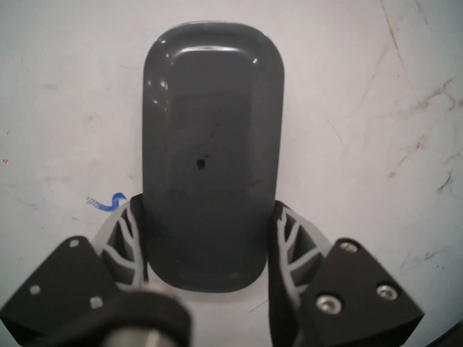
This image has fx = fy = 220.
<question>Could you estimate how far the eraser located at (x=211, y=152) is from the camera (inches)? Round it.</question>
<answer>4 in, roughly.</answer>
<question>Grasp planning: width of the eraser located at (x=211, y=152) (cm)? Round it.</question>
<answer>Something like 6 cm.</answer>
